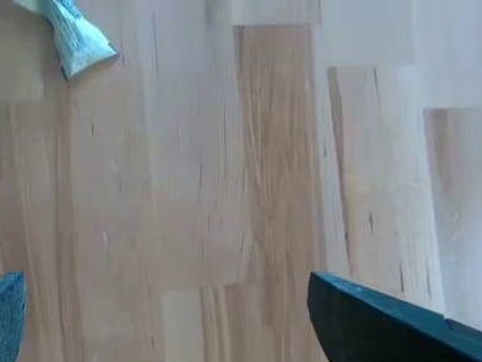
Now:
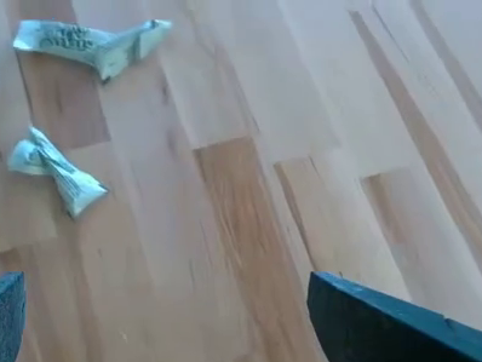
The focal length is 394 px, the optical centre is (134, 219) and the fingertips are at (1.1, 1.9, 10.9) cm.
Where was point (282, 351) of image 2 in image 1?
[282, 288]
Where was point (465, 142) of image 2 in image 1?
out of view
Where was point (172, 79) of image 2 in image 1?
out of view
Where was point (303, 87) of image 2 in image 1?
out of view
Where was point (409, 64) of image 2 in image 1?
out of view
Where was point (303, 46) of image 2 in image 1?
out of view
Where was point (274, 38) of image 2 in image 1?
out of view
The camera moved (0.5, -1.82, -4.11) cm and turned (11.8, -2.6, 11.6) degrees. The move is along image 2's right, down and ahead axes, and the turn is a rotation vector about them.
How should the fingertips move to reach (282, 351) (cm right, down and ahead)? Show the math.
Match in image 1: (282, 288)
Lens distortion: small
Corrected for the turn = (282, 288) rotated by (-11.8, 2.6, -11.6) degrees = (331, 341)
Shift in x = 331 - 282 = 49 px
Pixels from centre = 331 - 134 = 197 px
Depth = (focal length * move right - pixels from centre * move ahead) / shift = (394 * 0.5 - 197 * (-4.11)) / 49 = (197 - (-809.67)) / 49 = 1006.67 / 49 = 20.5 cm
Right of the camera = (x - centre x) * depth / focal length = (282 - 134) * 20.5 / 394 = 7.7 cm
Down from the camera = (y - centre y) * depth / focal length = (351 - 219) * 20.5 / 394 = 6.9 cm
Offset = (right, down, depth) - fingertips = (7.7, 6.9, 20.5) - (1.1, 1.9, 10.9) = (6.6, 5.0, 9.6) cm
Between the fingers? no
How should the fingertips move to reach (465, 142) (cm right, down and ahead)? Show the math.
Match in image 1: out of view, so can't triangulate
Estimated depth ~ 24.0 cm
Right of the camera ~ 20.5 cm
Down from the camera ~ -4.8 cm
Offset = (right, down, depth) - fingertips = (20.5, -4.8, 24.0) - (1.1, 1.9, 10.9) = (19.4, -6.7, 13.1) cm
Between the fingers? no
